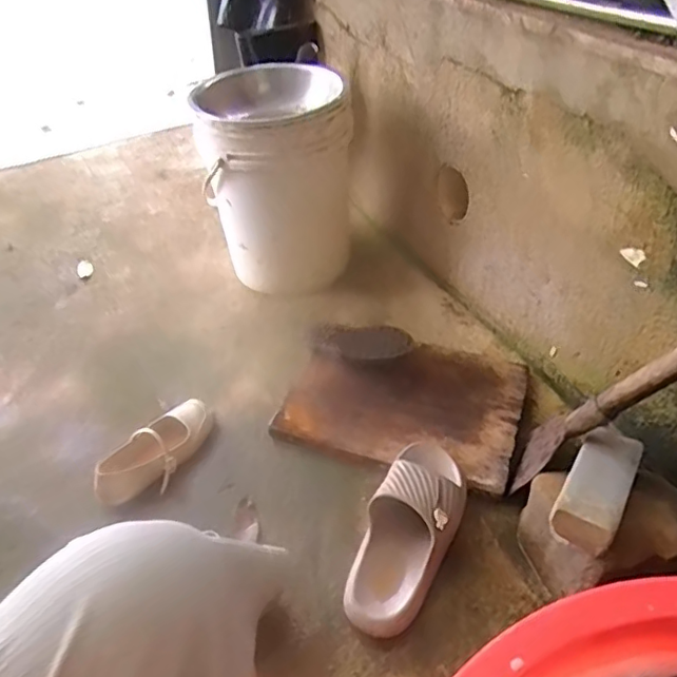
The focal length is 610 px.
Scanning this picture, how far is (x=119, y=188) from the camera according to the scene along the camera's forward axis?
5.085ft

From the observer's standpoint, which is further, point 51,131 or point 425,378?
point 51,131

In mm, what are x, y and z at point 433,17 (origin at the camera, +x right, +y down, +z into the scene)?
(159, -536, 1013)

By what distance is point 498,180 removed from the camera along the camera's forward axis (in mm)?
1014

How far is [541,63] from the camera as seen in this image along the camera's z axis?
848 mm

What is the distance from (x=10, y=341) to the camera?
113.1 centimetres

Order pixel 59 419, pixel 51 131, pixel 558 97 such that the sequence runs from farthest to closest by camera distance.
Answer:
pixel 51 131
pixel 59 419
pixel 558 97

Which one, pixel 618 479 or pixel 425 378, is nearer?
pixel 618 479

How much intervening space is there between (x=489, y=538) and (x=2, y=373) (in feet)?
2.812

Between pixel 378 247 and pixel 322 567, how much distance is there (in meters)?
0.730

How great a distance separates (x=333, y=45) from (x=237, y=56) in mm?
242

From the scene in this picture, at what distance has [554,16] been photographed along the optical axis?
2.673ft

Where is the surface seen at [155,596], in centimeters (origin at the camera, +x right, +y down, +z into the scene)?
(-10.1, 14.2, 33.4)

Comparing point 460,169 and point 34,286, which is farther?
point 34,286

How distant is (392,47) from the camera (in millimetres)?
1176

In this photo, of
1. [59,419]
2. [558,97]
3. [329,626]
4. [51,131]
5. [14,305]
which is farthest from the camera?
[51,131]

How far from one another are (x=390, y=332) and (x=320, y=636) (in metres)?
0.498

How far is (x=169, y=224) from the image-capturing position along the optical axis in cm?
148.3

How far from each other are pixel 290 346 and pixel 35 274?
24.85 inches

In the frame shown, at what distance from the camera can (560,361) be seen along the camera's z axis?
3.259 feet

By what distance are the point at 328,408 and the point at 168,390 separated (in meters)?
0.289

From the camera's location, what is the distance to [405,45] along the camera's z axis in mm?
1133

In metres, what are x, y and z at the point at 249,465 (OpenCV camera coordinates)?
(-0.138, 0.196, 0.936)
